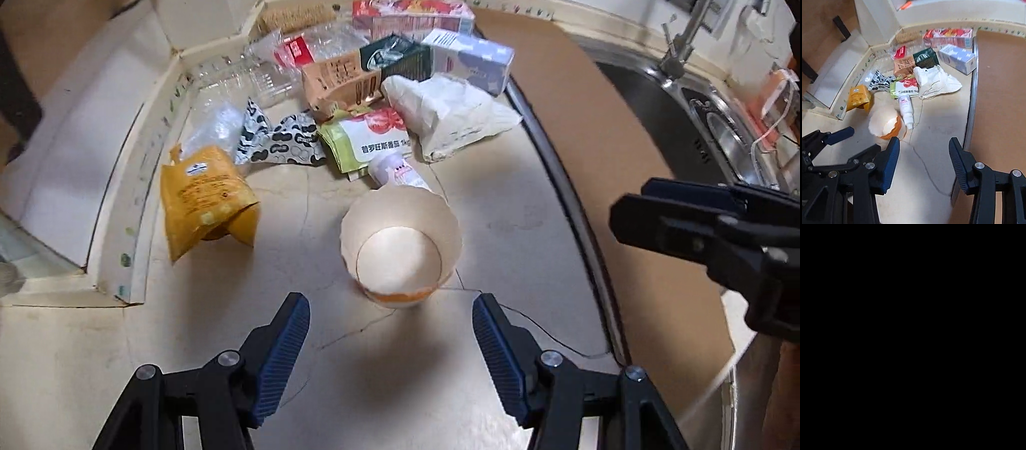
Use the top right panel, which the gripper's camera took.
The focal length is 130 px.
depth from camera for the yellow bag at column 859, row 96
A rough figure will do.

28 cm

What is the Euclidean distance between the torn paper cup at column 886, row 124 and the yellow bag at column 859, row 96? A rough figure will do.

10 cm

How far are the brown cardboard sheet at column 1006, row 90 and the crumpled white bag at column 935, row 81 from each other? A rough figure will do.

14 cm

